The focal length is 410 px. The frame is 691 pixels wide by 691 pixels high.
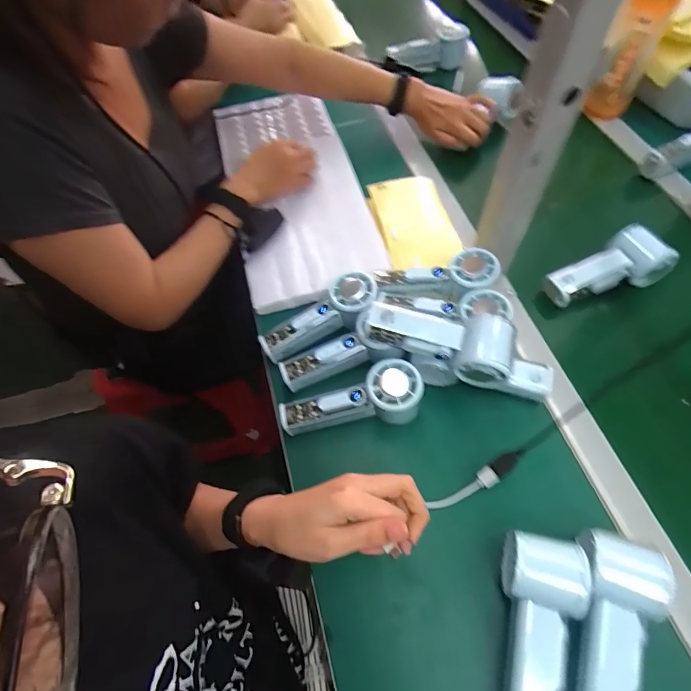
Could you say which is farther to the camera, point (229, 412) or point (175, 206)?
point (229, 412)

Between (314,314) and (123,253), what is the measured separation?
226 mm

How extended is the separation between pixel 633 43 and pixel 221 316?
76.0cm

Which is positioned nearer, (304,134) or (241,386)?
(304,134)

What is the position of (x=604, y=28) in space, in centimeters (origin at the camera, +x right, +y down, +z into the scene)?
(19.8, -24.3, 31.0)

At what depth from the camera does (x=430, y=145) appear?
756 mm

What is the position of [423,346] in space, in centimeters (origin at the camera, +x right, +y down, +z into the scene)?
(8.0, 0.1, 41.4)

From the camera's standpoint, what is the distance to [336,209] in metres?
0.803

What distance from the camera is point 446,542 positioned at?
0.397m

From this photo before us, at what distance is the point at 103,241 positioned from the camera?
0.443 m

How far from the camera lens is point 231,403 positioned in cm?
102.6

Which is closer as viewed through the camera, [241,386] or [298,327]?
[298,327]

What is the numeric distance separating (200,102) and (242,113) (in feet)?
0.269

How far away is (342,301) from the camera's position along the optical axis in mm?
479

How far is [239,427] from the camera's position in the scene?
1066 mm

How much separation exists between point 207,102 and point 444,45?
0.481 metres

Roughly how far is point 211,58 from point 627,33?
0.648 metres

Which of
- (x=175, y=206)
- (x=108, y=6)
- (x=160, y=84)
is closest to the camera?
(x=108, y=6)

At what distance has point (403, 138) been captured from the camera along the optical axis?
74.1cm

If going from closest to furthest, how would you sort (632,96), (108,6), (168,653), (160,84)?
(168,653), (108,6), (160,84), (632,96)

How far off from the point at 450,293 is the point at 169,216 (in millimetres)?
390

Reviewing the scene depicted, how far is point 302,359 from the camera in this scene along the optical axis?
1.541 feet

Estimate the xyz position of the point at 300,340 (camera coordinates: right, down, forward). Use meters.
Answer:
(-0.055, -0.006, 0.493)
